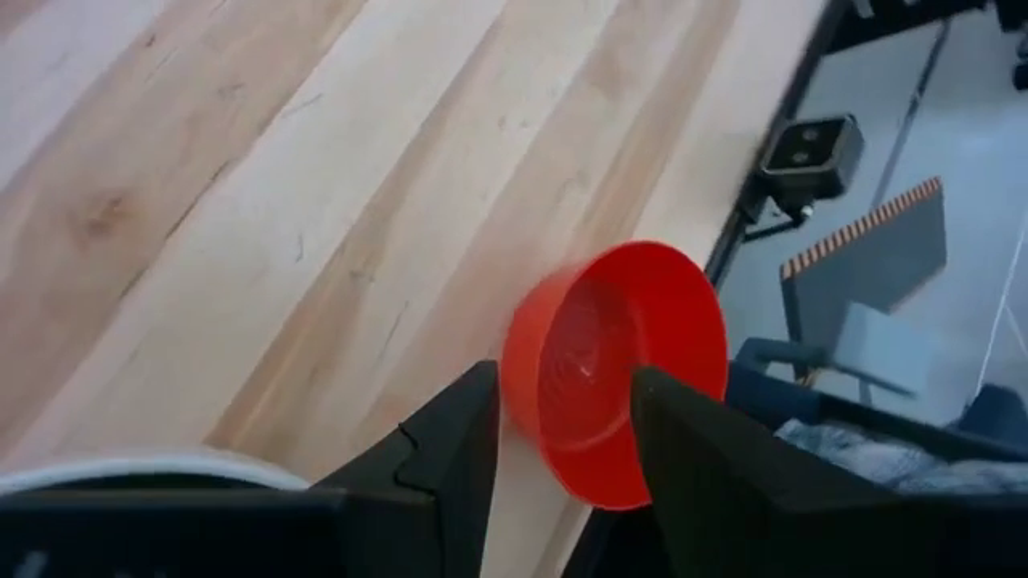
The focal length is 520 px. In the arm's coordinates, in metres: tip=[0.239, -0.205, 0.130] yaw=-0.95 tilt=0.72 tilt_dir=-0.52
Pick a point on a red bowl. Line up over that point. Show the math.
Red bowl: pixel (619, 370)
Where the gripper would land: (353, 326)
Offset right in the picture ≈ 0.143 m
Offset up in the picture ≈ -0.035 m
Picture right, in the arm's axes = (cos(yaw), sin(yaw)) = (cos(-0.95), sin(-0.95)) = (0.582, -0.813)
Picture up, in the arm's axes = (-sin(yaw), cos(yaw)) = (0.813, 0.582)
Move = offset right · picture right + offset up · picture up = 0.143 · (0.582, -0.813) + (-0.035) · (0.813, 0.582) = (0.055, -0.137) m
New position = tip + move = (0.239, -0.205) + (0.055, -0.137) = (0.294, -0.342) m
Length of the move = √(0.055² + (-0.137)²) = 0.148 m
Already lined up (within 0.02 m)? 0.148 ≥ 0.02, so no
